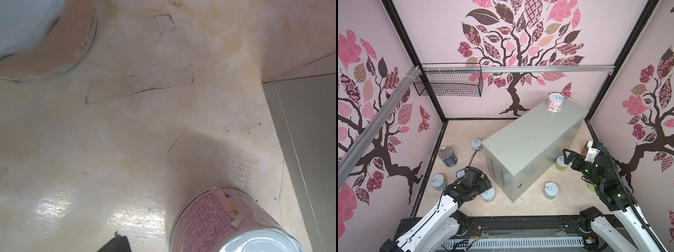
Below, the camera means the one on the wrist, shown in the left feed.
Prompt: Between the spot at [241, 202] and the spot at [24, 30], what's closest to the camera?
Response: The spot at [24, 30], by the look of it.

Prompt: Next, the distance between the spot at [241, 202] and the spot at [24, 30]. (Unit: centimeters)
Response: roughly 13.7 cm

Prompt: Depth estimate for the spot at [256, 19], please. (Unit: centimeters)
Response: Estimated at 17.0 cm.

